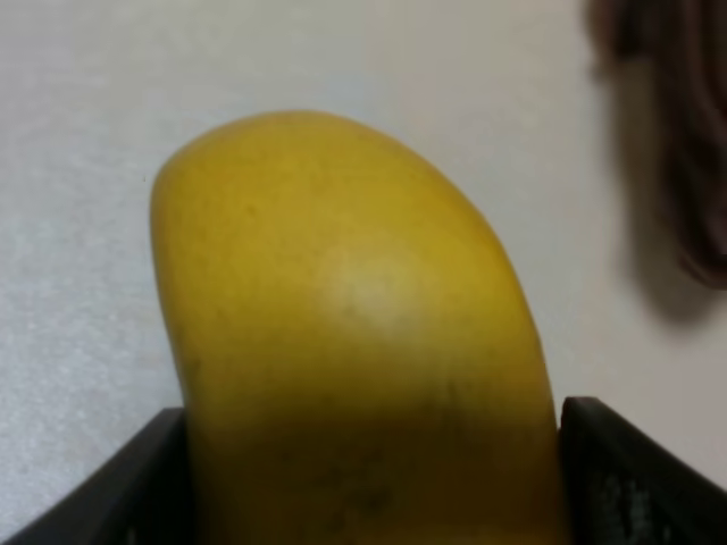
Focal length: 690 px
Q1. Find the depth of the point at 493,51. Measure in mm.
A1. 210 millimeters

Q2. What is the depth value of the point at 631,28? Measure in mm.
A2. 207 millimeters

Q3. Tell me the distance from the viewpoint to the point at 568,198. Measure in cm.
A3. 22.1 centimeters

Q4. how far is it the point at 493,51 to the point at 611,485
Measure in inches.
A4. 5.6 inches

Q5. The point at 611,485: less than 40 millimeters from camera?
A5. no

